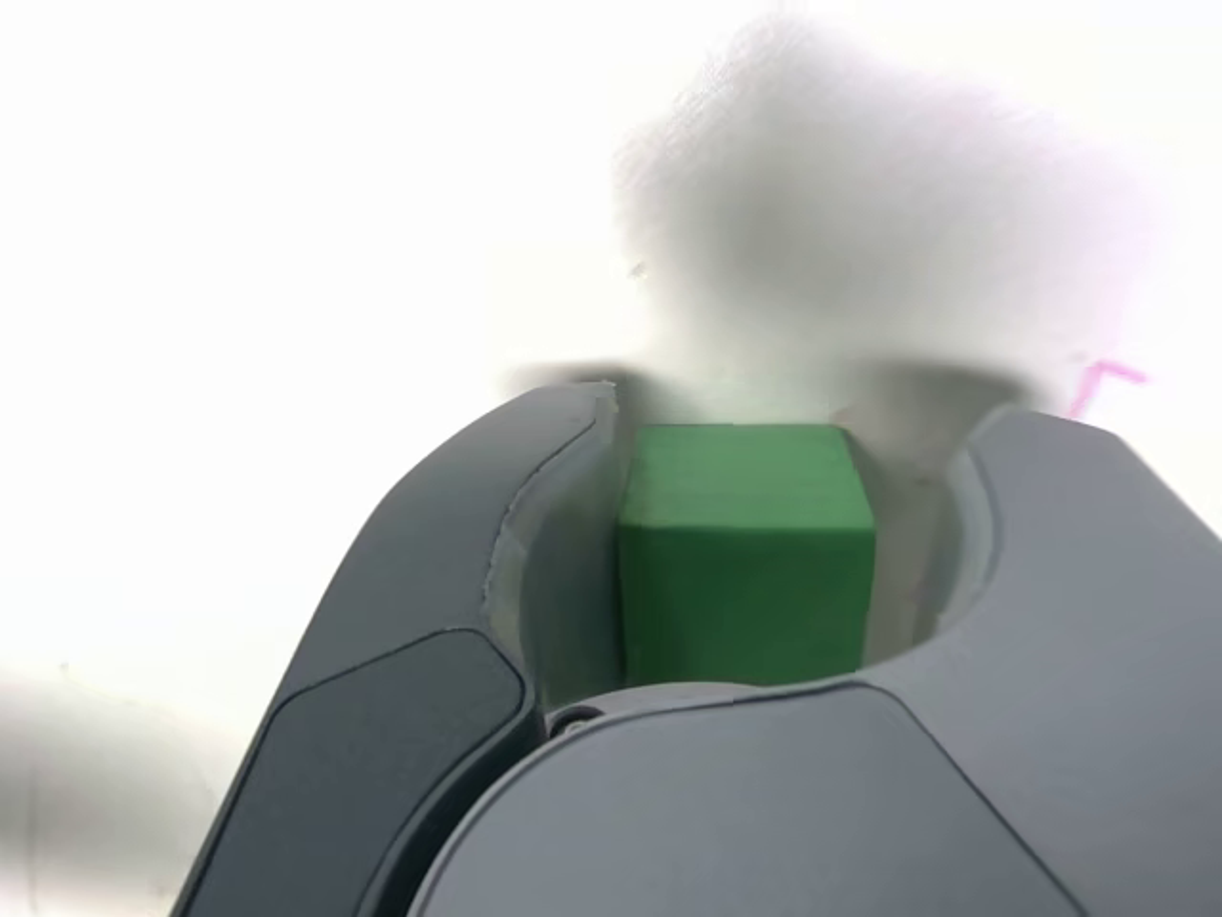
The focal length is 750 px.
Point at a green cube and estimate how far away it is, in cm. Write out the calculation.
Pixel: (743, 554)
Endpoints: (619, 554), (873, 554)
Span in pixels = 873 - 619 = 254 px
Physical span ≈ 4.0 cm
Distance from the camera = focal length * physical span / span in pixels = 750 * 4.0 / 254 = 11.8 cm
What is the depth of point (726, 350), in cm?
14.4
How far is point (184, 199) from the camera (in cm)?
14.5
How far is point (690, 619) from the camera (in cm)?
12.3
